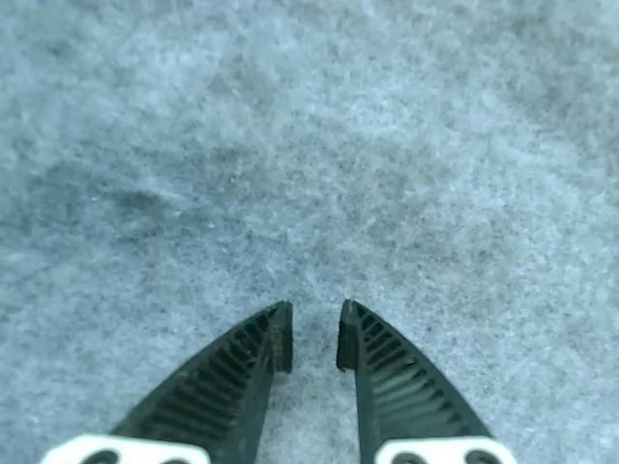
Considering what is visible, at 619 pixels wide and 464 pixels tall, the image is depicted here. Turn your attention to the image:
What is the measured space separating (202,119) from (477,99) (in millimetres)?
82

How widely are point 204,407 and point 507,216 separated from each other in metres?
0.101

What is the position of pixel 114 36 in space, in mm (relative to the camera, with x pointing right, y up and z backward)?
(-54, 51, -115)

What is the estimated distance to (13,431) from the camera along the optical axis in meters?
0.111

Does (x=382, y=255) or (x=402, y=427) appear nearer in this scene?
(x=402, y=427)

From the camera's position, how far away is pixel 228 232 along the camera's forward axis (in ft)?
0.392

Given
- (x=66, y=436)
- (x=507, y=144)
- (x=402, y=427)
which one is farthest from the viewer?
(x=507, y=144)

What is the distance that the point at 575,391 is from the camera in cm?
14.0

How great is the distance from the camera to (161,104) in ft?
0.377

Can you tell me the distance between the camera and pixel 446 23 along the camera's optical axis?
0.436ft

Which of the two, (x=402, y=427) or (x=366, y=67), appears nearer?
(x=402, y=427)

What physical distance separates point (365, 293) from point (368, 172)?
3.5cm

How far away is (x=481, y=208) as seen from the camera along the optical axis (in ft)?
0.430

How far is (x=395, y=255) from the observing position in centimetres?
12.8

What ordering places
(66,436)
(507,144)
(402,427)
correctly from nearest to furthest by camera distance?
(402,427) < (66,436) < (507,144)

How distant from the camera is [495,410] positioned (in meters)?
0.135

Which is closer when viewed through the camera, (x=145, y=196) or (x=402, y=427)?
(x=402, y=427)

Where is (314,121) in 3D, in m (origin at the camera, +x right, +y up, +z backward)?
(-0.002, 0.031, -0.123)

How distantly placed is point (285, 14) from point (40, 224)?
0.086 meters

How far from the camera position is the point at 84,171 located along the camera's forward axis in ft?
0.366

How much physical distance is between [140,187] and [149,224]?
0.033ft

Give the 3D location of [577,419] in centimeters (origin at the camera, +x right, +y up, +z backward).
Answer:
(8.2, -6.0, -14.0)

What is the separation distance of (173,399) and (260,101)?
0.078 m
